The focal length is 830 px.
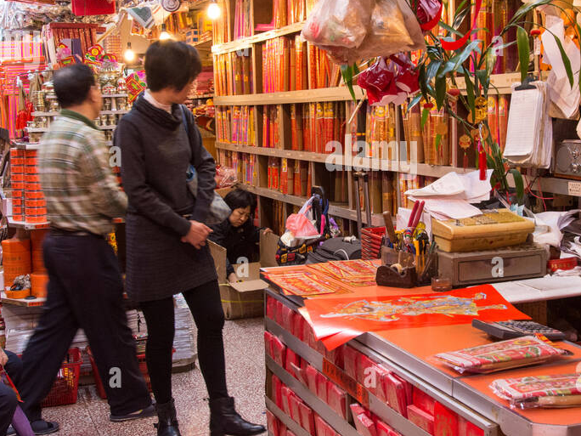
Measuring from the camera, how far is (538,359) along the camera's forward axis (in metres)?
1.85

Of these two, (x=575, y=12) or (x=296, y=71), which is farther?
(x=296, y=71)

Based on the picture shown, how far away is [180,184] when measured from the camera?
11.4ft

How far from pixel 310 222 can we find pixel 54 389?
5.65ft

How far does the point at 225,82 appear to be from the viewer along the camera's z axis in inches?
304

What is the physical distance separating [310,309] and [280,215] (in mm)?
4322

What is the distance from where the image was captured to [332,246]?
13.6 feet

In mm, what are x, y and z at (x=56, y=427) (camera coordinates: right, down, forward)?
(-1065, 957, 3938)

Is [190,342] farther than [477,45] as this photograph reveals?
Yes

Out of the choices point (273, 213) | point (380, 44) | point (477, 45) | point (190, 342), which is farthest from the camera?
point (273, 213)

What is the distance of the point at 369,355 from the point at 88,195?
5.73ft

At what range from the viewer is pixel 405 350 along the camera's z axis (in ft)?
6.58

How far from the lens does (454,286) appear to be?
2.62 metres

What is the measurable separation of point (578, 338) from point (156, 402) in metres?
1.83

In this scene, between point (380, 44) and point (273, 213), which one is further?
point (273, 213)

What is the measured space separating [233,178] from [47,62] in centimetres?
218

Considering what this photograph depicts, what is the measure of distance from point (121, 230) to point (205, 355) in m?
1.74

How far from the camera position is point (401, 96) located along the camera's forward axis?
3.65 metres

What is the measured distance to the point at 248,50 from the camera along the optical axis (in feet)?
23.0

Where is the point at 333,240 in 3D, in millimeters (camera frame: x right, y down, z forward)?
(225, 114, 4280)

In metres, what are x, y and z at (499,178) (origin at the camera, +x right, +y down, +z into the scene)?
(0.87, -0.17, 3.36)

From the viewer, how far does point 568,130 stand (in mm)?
3317

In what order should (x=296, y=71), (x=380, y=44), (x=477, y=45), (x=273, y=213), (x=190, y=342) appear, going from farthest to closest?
(x=273, y=213) → (x=296, y=71) → (x=190, y=342) → (x=477, y=45) → (x=380, y=44)
